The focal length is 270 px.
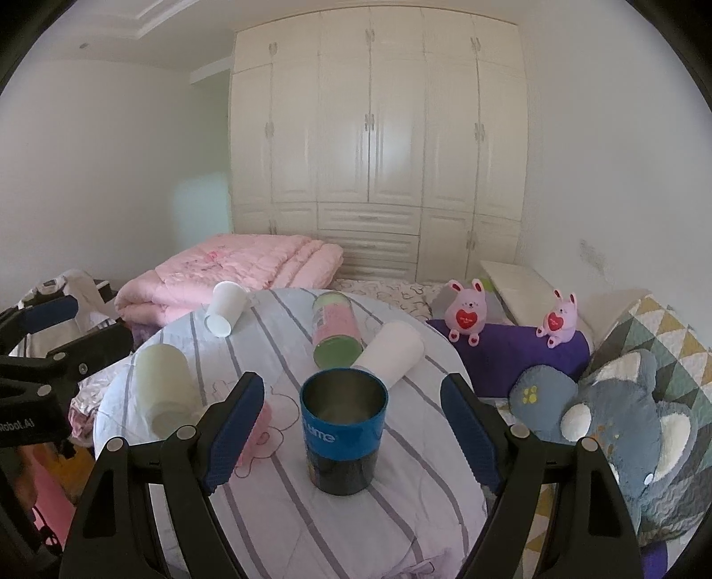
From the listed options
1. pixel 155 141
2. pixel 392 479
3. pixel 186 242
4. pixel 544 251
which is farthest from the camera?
pixel 186 242

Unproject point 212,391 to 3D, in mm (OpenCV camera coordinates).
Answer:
(-186, 114, 322)

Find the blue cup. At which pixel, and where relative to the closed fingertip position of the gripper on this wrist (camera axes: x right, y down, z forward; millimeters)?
(343, 432), offset (-6, 47, 38)

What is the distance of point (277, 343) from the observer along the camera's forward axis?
42.7 centimetres

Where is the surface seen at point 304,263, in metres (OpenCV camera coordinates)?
(-0.244, -0.218, 1.406)

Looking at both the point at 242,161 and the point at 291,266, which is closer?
the point at 291,266

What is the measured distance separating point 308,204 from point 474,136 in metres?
1.370

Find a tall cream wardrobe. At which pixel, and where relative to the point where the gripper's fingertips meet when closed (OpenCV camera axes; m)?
(378,147), offset (0.199, -1.174, 1.608)

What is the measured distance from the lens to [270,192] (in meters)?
2.040

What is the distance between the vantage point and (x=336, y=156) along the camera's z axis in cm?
183.0

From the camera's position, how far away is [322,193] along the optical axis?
6.481ft

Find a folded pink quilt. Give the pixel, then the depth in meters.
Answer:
[240,272], 1.159 meters

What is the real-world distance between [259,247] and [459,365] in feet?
4.383

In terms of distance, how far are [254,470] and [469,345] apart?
1.953 feet

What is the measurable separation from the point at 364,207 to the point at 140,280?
5.157 ft

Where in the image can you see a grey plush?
[632, 428]

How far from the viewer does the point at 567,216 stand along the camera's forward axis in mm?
1089

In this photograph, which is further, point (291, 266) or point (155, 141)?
point (155, 141)

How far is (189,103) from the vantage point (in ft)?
6.321

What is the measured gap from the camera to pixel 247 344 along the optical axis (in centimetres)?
42.1

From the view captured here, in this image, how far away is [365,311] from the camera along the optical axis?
0.521m
